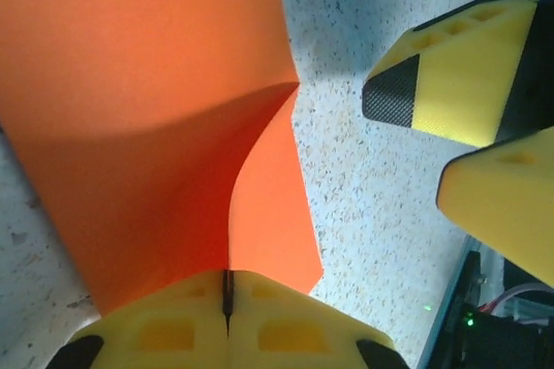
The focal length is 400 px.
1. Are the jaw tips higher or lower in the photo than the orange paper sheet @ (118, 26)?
Lower
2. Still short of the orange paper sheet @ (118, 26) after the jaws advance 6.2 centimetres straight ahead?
No
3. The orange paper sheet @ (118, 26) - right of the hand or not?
No
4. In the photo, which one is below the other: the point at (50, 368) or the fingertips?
The point at (50, 368)
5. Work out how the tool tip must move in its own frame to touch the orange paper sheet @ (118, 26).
2.6 centimetres left, 5.5 centimetres up, 2.7 centimetres forward
